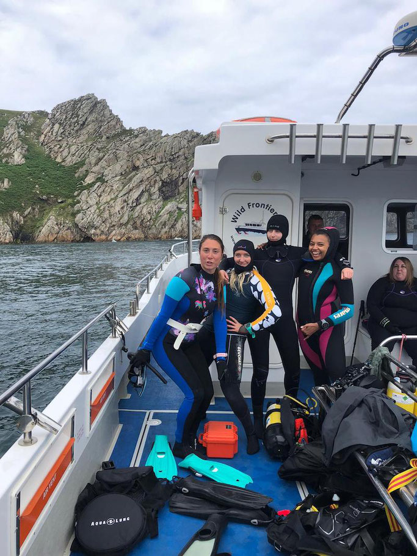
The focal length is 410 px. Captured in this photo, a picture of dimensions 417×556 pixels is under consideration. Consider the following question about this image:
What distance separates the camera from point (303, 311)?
3320mm

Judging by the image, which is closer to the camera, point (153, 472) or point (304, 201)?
point (153, 472)

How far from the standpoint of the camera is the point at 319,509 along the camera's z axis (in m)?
2.19

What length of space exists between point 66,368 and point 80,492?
7.48 metres

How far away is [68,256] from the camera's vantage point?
37.9 m

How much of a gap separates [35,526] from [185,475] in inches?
49.6

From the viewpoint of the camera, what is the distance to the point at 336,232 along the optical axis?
10.5 ft

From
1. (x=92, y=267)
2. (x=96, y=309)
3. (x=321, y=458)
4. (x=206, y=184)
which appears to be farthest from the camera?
(x=92, y=267)

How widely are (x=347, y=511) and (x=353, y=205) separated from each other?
308 cm

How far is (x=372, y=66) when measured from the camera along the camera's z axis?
3.53 meters

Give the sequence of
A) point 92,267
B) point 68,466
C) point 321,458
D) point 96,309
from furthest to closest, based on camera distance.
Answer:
point 92,267, point 96,309, point 321,458, point 68,466

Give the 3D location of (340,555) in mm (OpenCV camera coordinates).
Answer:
(576, 1210, 1798)

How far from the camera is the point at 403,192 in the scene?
4.27 m

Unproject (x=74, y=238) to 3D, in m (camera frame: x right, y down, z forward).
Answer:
(-21.61, -6.29, 66.25)

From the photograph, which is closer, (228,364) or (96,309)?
(228,364)

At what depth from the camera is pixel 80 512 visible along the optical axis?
225 cm

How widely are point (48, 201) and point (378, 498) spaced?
261ft

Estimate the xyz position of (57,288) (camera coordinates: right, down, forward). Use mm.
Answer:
(-7636, 554, 20766)

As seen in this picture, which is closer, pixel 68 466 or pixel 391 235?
pixel 68 466

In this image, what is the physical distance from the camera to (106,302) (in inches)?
666

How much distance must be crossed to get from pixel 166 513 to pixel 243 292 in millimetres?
1511

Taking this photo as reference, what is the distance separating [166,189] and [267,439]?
7518cm

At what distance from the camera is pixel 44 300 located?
710 inches
